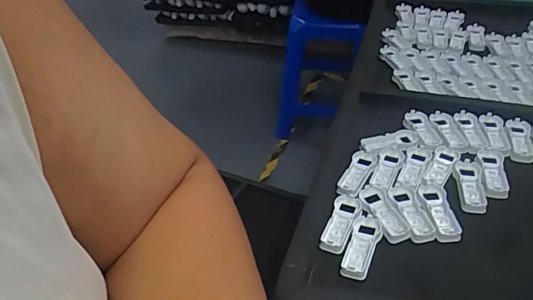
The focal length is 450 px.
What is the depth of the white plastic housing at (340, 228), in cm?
36.2
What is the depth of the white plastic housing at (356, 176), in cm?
40.8
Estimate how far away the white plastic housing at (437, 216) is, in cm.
36.6
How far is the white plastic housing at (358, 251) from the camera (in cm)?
34.4
